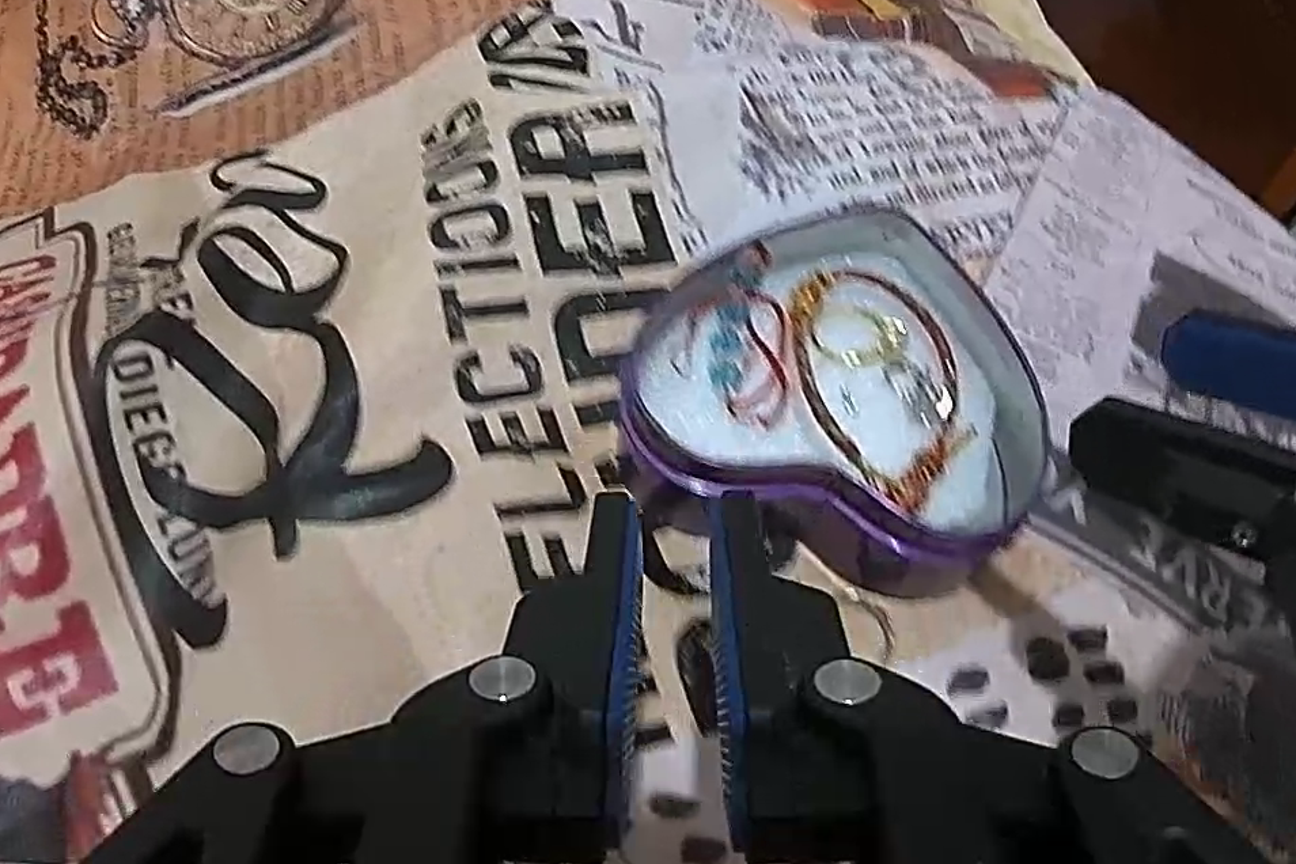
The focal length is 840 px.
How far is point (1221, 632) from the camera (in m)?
0.18
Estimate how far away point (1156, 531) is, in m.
0.20
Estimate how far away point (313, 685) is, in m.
0.15
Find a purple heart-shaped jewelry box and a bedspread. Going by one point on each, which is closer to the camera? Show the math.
Purple heart-shaped jewelry box: pixel (932, 541), depth: about 16.4 cm
Bedspread: pixel (408, 249), depth: about 22.0 cm
Compare the depths: 16.4 < 22.0
Closer: purple heart-shaped jewelry box
